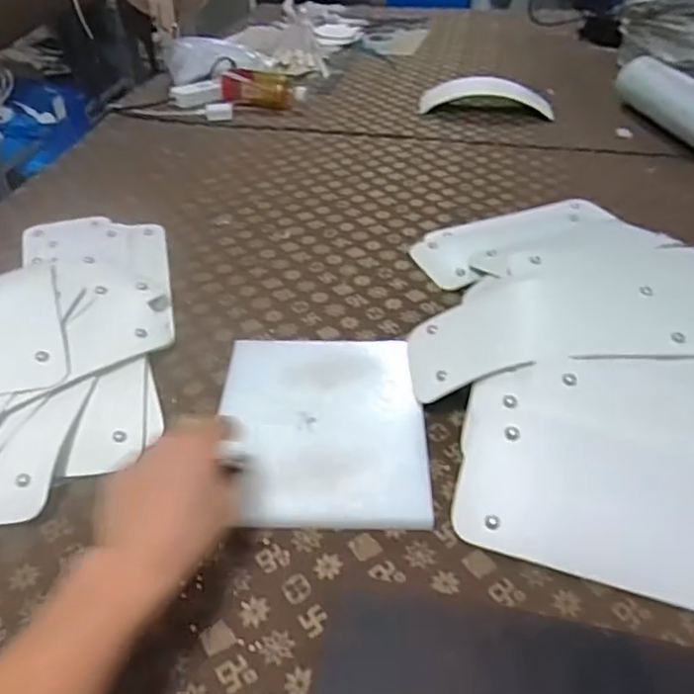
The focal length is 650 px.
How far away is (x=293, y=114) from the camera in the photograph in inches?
50.96

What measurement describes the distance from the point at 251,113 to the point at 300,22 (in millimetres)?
684

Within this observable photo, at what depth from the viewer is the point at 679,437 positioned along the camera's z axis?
1.816 ft

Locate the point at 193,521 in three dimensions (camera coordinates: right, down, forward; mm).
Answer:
(-103, 117, 435)

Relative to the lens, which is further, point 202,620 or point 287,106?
point 287,106

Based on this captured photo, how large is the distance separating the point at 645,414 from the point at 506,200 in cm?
52.4

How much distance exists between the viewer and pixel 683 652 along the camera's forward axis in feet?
1.538

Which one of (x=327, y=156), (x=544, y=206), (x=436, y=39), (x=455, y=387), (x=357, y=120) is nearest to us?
(x=455, y=387)

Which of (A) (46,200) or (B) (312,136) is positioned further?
(B) (312,136)

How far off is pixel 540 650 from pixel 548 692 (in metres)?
0.029

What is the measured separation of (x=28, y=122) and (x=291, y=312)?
227.5 cm

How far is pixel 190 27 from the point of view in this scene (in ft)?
6.399

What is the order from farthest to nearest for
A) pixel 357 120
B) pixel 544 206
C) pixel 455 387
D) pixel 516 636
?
pixel 357 120 → pixel 544 206 → pixel 455 387 → pixel 516 636

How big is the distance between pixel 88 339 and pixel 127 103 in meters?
0.807

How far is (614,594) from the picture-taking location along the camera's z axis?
1.658 ft

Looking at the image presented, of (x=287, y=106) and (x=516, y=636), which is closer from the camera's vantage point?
(x=516, y=636)

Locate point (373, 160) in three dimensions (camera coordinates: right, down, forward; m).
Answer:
(0.045, -0.320, 1.112)

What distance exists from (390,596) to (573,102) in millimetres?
1180

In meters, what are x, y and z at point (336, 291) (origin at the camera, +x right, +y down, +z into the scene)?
(-0.013, -0.070, 0.816)

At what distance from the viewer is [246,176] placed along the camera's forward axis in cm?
106.1

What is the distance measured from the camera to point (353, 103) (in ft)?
4.416

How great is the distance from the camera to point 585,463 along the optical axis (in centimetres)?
55.9

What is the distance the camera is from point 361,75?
4.851ft
